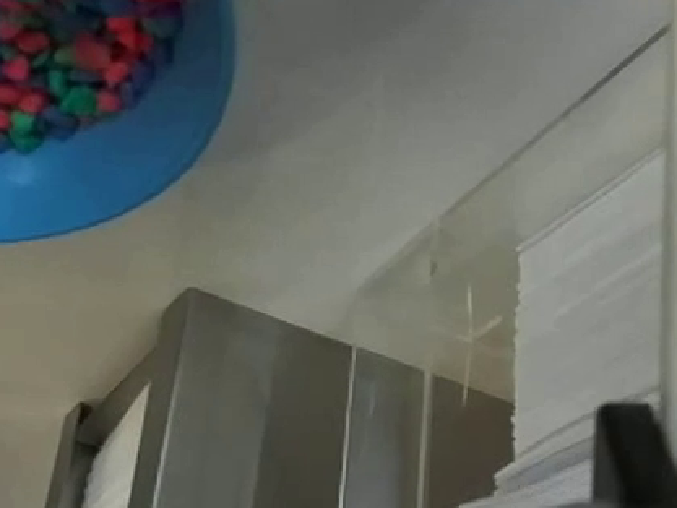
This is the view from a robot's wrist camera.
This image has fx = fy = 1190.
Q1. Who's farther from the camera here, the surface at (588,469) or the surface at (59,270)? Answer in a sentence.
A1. That's the surface at (59,270).

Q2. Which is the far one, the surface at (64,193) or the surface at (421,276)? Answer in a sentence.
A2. The surface at (421,276) sits farther back.

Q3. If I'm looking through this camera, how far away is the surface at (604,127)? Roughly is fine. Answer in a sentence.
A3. I'd estimate 36 cm.

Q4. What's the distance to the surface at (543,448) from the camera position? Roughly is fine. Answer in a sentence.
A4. It's roughly 34 cm from the lens.

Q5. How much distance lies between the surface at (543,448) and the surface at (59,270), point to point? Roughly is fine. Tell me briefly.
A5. roughly 21 cm

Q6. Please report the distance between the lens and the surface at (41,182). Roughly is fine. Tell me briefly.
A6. 32 cm, roughly.

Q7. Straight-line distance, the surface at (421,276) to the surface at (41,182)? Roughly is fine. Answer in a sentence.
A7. They're about 16 cm apart.

